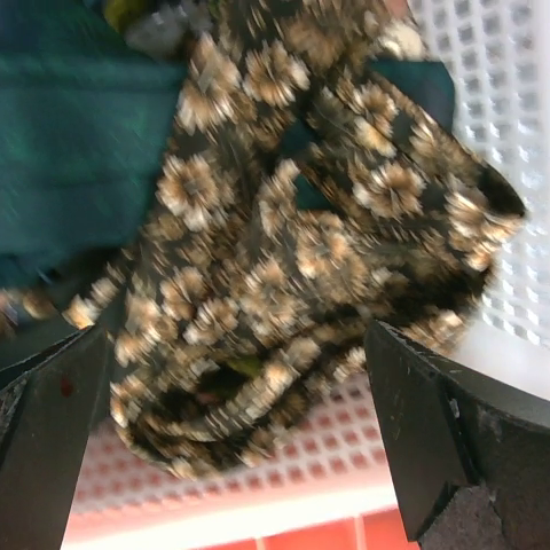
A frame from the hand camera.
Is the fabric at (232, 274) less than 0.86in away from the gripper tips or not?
nope
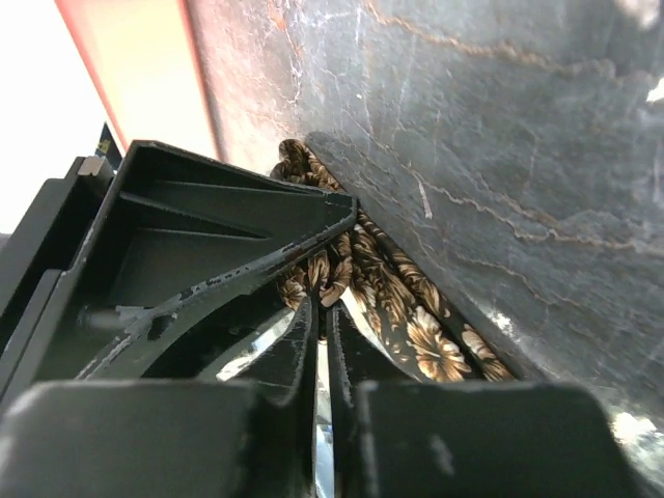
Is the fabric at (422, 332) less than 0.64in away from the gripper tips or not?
nope
